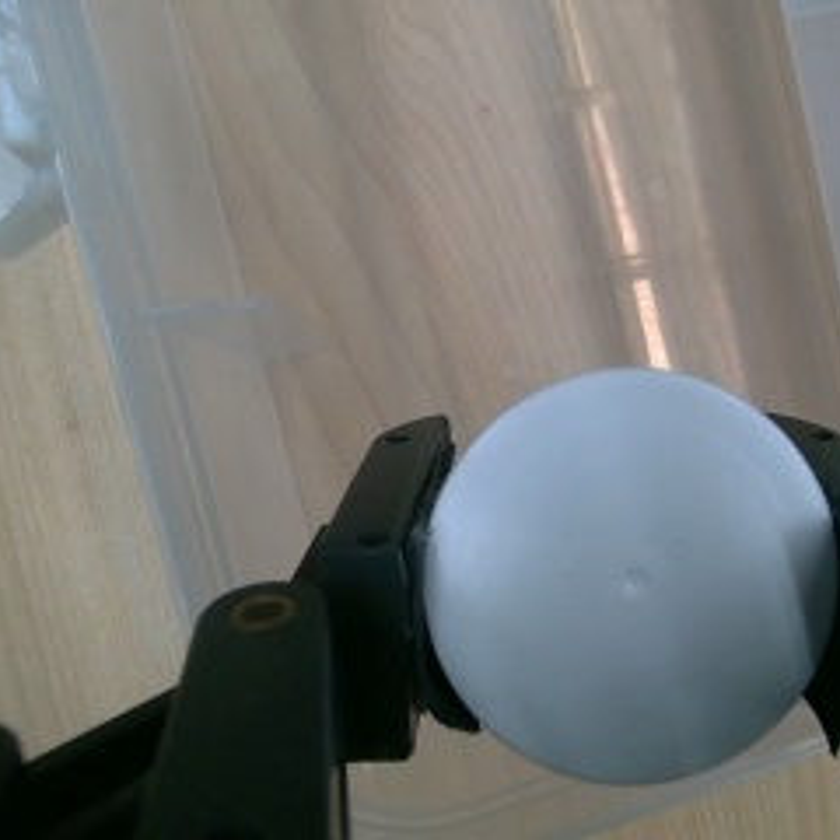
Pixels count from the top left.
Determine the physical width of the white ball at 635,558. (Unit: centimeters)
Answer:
Around 4.3cm, I'd say.
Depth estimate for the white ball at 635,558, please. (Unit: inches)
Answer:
3.0in from the camera.
